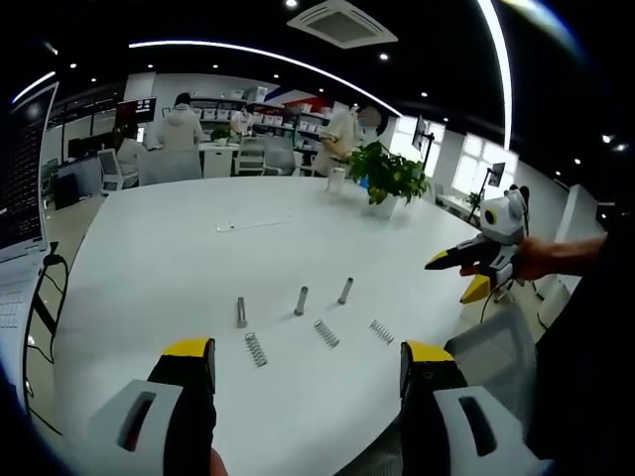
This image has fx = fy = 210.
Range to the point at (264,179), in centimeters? 112.3 centimeters
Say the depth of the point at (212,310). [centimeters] 31.4 centimeters
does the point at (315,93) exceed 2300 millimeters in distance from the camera yes
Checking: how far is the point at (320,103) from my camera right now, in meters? 5.346 meters
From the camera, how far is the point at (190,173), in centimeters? 112.4 centimeters
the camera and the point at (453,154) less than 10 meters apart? yes
